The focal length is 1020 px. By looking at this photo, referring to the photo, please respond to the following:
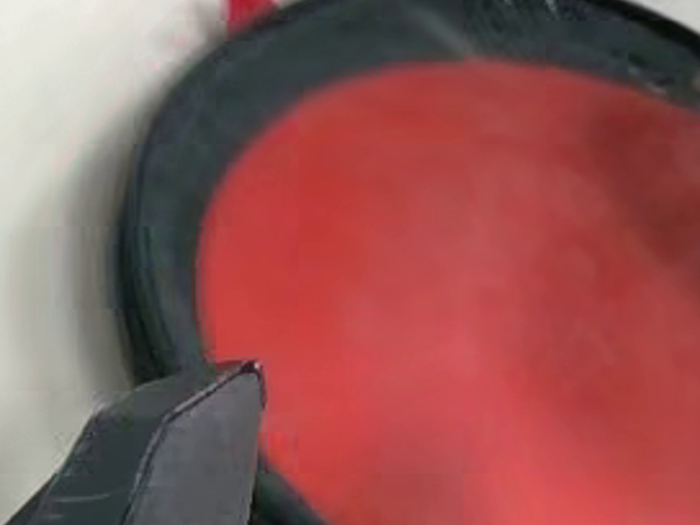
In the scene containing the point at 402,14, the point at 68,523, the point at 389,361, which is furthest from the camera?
the point at 402,14

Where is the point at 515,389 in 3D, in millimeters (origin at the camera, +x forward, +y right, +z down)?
(175, 29, 22)

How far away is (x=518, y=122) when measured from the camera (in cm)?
22.9

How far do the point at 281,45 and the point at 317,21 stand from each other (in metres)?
0.01

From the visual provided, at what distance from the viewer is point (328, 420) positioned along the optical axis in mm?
161

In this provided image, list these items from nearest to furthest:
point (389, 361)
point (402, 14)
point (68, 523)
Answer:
point (68, 523), point (389, 361), point (402, 14)

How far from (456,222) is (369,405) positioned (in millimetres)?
50

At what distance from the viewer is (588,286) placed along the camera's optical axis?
19.7 cm

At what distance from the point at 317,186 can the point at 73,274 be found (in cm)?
4.8

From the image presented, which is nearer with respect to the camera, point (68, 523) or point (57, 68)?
point (68, 523)

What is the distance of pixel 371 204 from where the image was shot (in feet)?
0.65

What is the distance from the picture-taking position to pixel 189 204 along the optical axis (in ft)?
0.61

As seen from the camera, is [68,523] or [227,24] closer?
[68,523]

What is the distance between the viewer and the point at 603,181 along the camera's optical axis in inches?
8.68

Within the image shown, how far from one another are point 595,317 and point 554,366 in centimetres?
1.7

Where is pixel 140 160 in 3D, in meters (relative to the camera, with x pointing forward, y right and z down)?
(0.189, -0.037, -0.018)

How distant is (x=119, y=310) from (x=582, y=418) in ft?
0.27

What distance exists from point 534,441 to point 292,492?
0.145 feet

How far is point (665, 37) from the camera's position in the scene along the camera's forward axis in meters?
0.26

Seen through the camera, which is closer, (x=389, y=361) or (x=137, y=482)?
(x=137, y=482)

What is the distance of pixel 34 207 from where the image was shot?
0.648 feet

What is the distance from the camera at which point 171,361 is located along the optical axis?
158mm

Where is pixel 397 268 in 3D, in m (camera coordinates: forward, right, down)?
(0.188, 0.009, 0.001)
